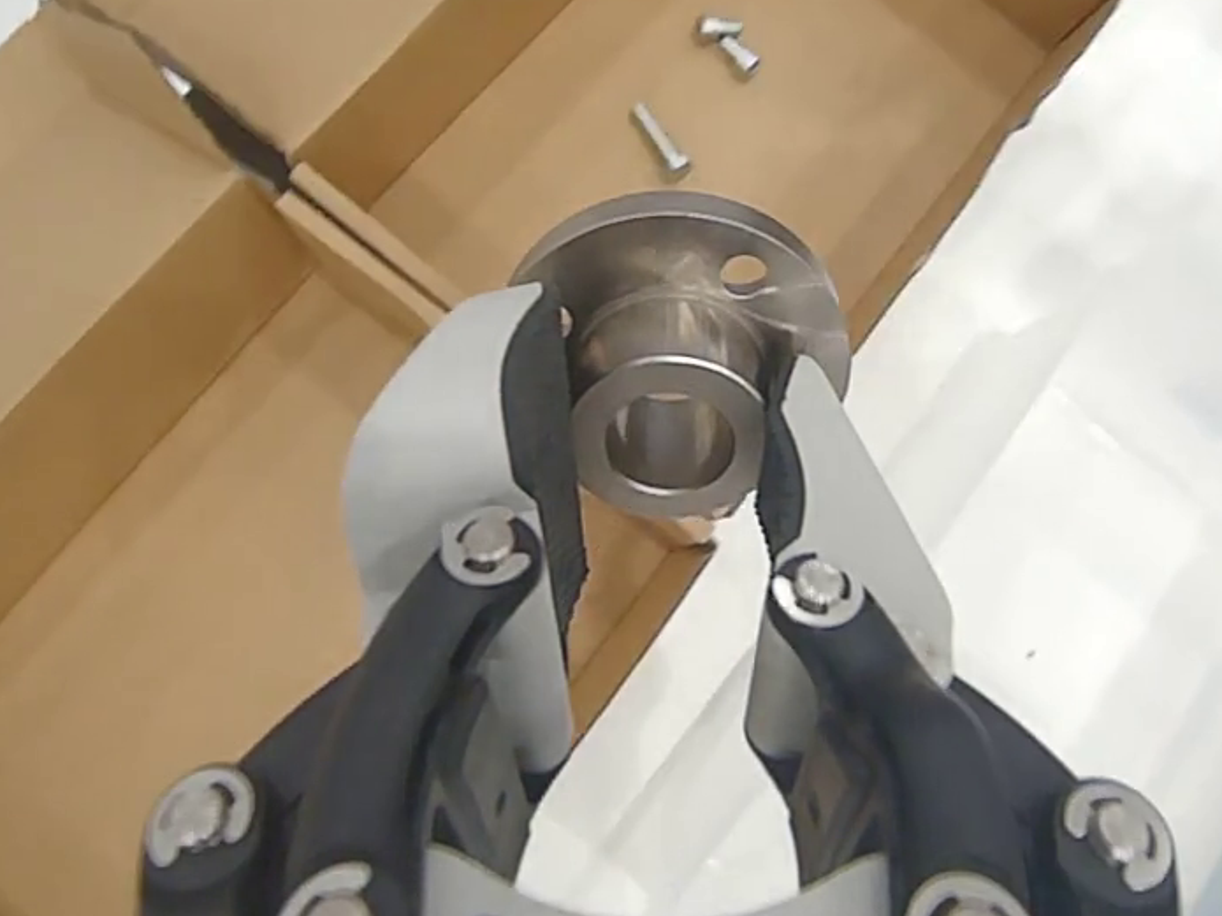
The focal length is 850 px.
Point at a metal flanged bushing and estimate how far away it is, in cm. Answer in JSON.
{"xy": [679, 292], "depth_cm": 12.6}
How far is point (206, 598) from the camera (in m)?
0.34
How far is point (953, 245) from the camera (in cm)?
41.2
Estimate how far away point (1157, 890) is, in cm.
6.8
